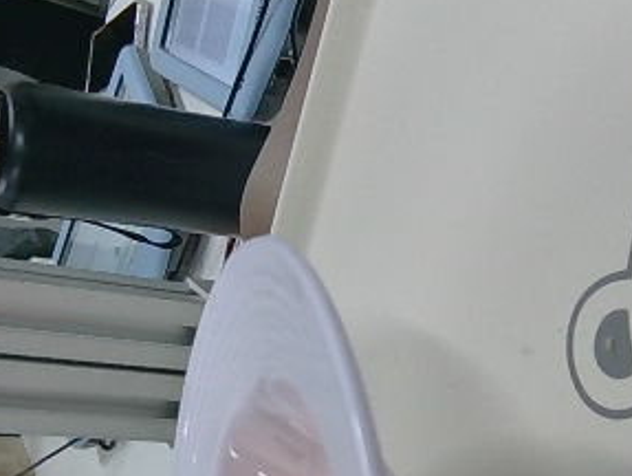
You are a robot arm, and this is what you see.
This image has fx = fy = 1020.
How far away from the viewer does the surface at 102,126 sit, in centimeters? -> ~57 cm.
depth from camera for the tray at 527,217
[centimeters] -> ~28 cm.
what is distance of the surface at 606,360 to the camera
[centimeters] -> ~25 cm.
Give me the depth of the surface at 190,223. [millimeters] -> ~609 mm.
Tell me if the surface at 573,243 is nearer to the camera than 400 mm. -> Yes.
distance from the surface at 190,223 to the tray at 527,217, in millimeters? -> ~351 mm.
